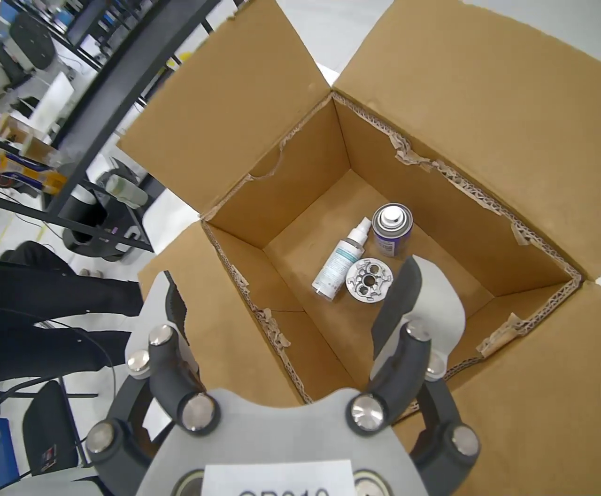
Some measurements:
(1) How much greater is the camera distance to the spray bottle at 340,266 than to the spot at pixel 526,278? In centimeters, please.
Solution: roughly 13.2 cm
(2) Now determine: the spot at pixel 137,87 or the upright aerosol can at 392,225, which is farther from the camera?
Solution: the spot at pixel 137,87
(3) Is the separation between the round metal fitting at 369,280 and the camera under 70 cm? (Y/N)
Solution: Y
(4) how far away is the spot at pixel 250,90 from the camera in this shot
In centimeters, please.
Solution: roughly 25.0 cm
